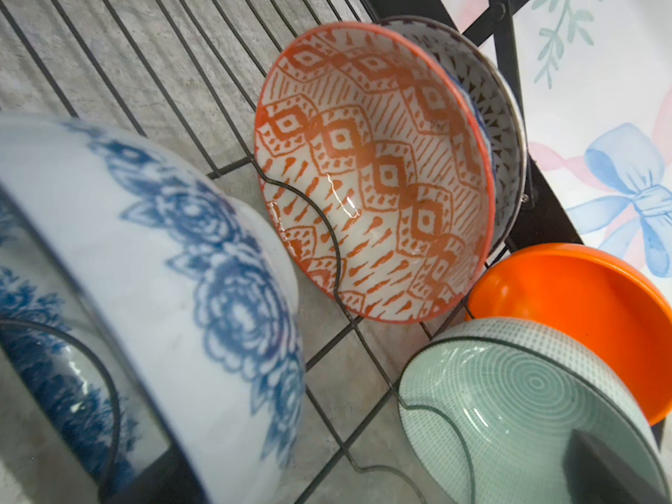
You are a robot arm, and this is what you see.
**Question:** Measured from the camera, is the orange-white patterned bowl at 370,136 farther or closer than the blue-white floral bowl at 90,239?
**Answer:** Farther

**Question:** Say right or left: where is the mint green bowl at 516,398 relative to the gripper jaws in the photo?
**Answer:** Right

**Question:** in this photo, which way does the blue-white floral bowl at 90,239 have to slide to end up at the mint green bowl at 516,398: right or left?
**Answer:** Right

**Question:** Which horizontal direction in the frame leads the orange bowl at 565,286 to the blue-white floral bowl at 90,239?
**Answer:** Left

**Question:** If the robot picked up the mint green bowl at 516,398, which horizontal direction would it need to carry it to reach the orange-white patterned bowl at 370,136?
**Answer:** Left

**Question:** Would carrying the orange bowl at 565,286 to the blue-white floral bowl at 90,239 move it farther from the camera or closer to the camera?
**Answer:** Closer

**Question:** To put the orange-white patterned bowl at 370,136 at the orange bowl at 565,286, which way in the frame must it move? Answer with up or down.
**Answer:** Down

